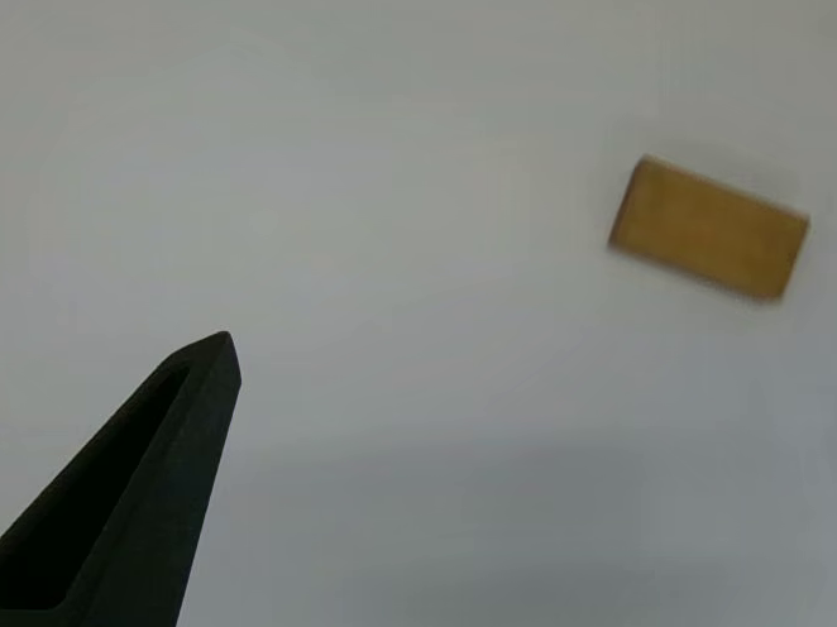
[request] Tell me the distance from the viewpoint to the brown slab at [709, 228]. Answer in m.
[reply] 0.302 m
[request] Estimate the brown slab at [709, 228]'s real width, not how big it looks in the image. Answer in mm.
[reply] 36 mm
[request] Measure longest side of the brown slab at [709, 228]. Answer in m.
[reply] 0.068 m
